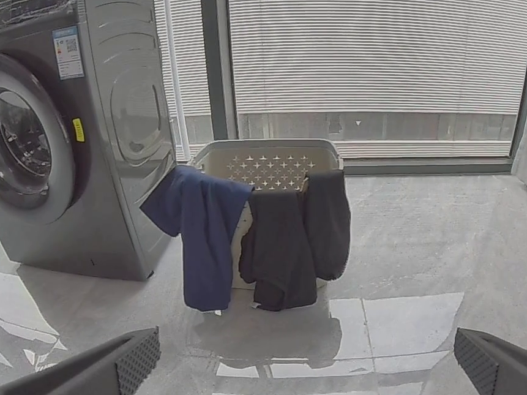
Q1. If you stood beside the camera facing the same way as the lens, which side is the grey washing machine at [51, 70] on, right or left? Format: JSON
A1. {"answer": "left"}

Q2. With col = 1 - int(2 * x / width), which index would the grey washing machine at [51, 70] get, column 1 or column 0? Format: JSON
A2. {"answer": "column 1"}

